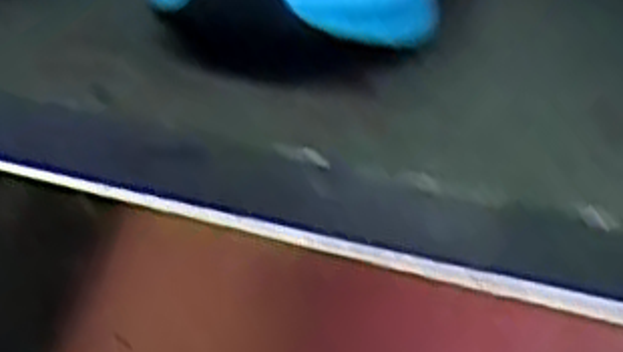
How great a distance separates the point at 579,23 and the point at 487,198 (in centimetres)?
19.2

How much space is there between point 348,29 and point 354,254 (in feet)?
0.41

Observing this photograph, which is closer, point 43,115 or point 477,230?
point 477,230

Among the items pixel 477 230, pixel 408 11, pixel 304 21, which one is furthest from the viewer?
pixel 408 11

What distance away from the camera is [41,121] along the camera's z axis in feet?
1.24

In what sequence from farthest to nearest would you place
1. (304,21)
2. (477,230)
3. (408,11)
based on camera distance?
(408,11) → (304,21) → (477,230)

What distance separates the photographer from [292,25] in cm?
36.7

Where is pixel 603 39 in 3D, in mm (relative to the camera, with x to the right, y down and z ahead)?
(113, -53, 457)

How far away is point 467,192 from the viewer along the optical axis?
0.981 feet

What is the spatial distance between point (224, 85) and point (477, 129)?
0.255 ft

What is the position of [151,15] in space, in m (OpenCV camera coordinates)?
(-0.051, -0.052, 0.387)

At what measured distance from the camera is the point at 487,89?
387mm

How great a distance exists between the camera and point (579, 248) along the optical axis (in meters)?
0.28

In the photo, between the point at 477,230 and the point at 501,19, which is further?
the point at 501,19

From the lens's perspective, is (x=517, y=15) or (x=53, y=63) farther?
(x=517, y=15)

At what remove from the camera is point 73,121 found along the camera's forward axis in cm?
38.3

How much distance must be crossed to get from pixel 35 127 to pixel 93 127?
0.69 inches

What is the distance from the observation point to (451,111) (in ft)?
1.20

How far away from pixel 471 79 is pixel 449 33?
0.103 feet

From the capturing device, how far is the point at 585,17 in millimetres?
476

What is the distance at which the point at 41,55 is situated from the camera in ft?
1.26

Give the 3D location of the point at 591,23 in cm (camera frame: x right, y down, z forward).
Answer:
(11.1, -6.1, 47.0)

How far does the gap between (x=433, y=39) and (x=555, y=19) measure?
0.08m
